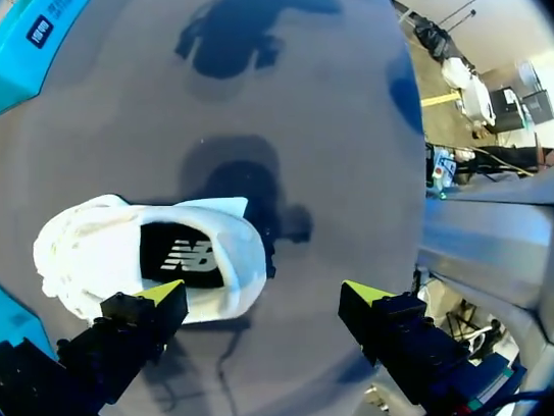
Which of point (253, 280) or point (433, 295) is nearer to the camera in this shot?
point (253, 280)

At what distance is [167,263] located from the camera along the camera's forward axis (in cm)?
17.3

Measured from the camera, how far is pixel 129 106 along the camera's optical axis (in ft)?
0.63

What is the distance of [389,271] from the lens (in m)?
0.26

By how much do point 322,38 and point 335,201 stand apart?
22.8cm

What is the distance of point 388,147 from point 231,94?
0.21m

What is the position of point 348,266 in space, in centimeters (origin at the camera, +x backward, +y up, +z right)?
(-25.0, -7.2, 8.9)

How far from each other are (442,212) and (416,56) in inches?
60.52

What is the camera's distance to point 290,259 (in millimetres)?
236

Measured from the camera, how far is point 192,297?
157mm

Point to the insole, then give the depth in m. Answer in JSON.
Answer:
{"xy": [186, 257], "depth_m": 0.177}

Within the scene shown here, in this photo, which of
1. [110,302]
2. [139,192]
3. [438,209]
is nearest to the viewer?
[110,302]

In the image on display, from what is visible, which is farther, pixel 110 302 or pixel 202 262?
pixel 202 262

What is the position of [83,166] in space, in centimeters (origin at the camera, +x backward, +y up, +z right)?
(-18.4, 5.0, -24.0)

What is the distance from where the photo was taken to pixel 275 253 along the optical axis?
23.2 cm

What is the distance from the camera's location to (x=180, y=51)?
197mm

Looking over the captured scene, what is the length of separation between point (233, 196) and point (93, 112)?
22.2cm

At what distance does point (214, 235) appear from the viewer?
5.09 inches
